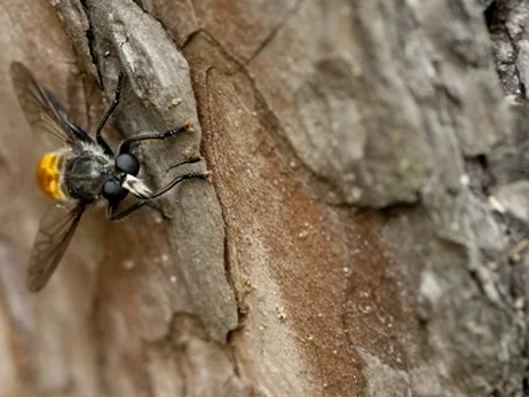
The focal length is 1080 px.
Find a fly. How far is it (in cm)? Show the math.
Position in the image: (80, 171)
Edges: (22, 64), (43, 286)
Size in pixels = sqrt((43 - 22)**2 + (286 - 64)**2) = 223 px
Actual size ~ 2.2 cm
Depth = focal length * actual size / size in pixels = 1080 * 2.2 / 223 = 10.7 cm
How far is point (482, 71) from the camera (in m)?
0.08
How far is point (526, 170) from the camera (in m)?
0.08
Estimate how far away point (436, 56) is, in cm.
7.6
